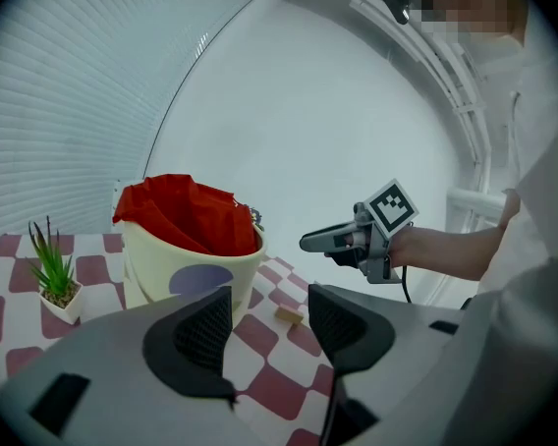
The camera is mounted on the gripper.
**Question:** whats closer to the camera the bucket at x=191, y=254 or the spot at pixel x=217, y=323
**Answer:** the spot at pixel x=217, y=323

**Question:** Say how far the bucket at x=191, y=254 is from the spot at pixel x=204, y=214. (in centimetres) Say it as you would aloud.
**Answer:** fourteen centimetres

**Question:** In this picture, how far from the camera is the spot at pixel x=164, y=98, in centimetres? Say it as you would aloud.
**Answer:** forty centimetres

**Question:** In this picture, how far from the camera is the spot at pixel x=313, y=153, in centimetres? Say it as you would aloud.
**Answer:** seventy-seven centimetres

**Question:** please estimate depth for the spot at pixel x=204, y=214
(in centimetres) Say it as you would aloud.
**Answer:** twenty-two centimetres

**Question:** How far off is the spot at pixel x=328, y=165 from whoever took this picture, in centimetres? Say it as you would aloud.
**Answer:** seventy-seven centimetres

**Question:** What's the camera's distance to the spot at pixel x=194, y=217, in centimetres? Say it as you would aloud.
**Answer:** twenty-one centimetres

